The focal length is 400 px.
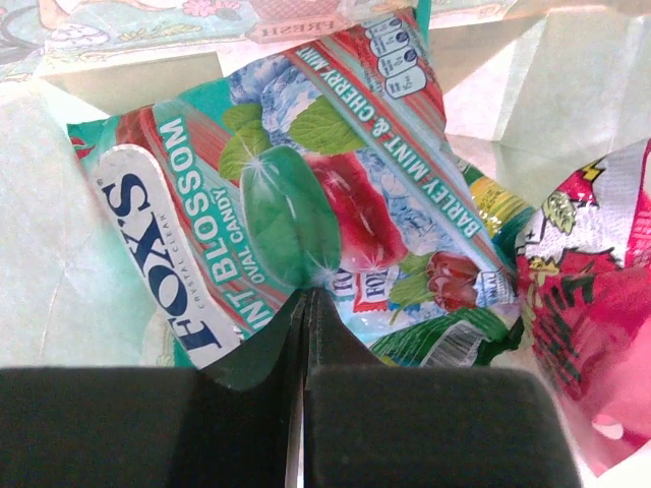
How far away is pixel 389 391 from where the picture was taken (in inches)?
1.28

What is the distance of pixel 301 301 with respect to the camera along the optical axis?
0.13 m

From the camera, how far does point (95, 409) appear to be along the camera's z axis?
32 millimetres

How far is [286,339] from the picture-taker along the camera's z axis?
96 mm

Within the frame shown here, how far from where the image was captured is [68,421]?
0.03 meters

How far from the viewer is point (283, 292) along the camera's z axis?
16.8 cm

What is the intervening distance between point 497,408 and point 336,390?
1.3cm

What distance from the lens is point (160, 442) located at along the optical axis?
30mm

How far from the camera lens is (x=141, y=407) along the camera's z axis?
0.104 ft

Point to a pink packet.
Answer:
[590,305]

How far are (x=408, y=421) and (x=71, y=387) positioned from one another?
0.03m

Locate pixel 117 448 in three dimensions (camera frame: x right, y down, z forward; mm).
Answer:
(-16, 15, 30)

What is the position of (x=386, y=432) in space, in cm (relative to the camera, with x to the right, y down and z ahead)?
(0.4, 1.4, 3.1)

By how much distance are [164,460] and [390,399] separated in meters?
0.02

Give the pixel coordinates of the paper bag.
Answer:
[61, 254]
